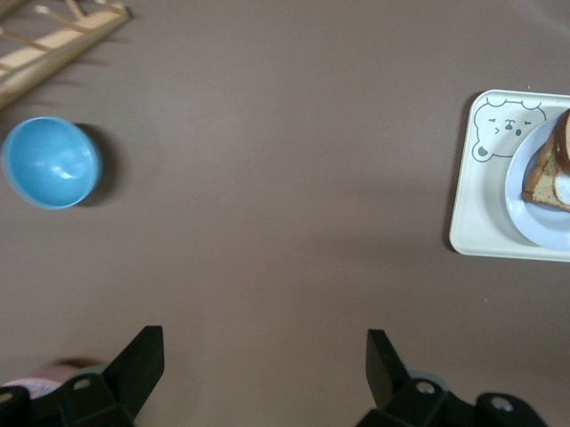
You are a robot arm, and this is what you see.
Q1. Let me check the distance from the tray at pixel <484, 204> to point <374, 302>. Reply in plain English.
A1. They're about 248 millimeters apart.

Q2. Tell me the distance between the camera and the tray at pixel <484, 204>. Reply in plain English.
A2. Roughly 571 millimeters from the viewpoint.

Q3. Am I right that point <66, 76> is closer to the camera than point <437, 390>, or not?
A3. No.

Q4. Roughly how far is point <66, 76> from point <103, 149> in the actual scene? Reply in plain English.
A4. Looks like 123 millimeters.

